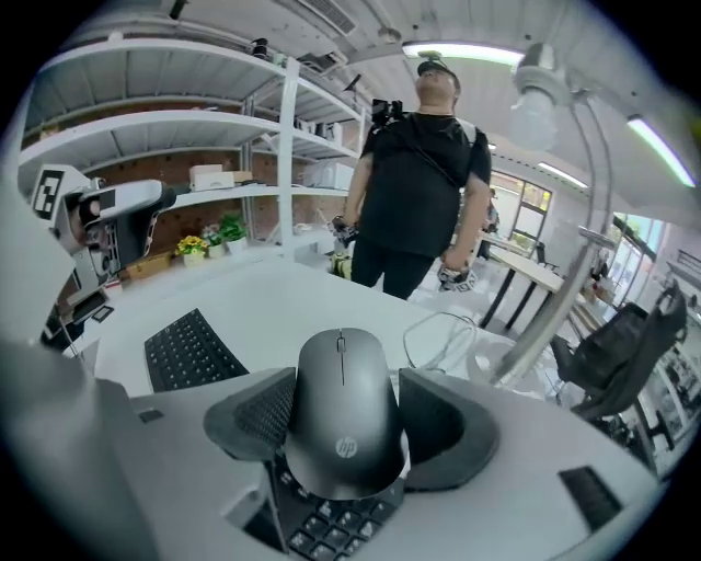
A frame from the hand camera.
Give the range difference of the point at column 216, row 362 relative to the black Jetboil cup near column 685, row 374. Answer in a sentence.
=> This photo doesn't show any black Jetboil cup.
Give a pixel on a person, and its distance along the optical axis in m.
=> column 421, row 186, 0.567 m
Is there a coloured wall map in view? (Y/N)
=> N.
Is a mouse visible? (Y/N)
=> Y.
